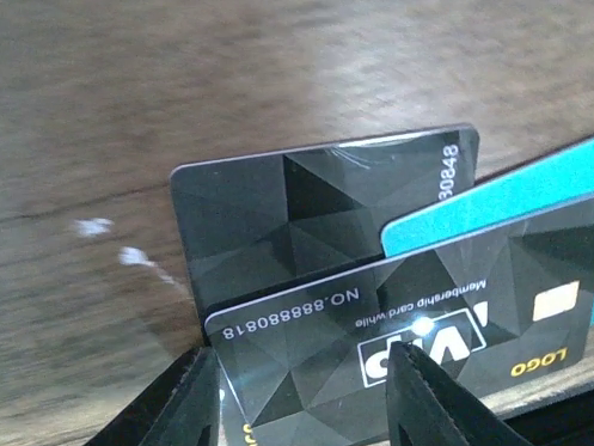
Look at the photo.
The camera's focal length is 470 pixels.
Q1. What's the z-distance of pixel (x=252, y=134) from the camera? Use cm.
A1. 7.3 cm from the camera.

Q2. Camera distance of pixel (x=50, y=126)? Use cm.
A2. The depth is 6.6 cm.

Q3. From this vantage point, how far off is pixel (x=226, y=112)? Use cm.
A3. 7.1 cm or so.

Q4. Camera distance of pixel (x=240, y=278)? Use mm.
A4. Maybe 87 mm.

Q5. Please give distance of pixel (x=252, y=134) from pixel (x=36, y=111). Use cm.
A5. approx 3.1 cm

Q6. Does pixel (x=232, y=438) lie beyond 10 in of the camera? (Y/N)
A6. N

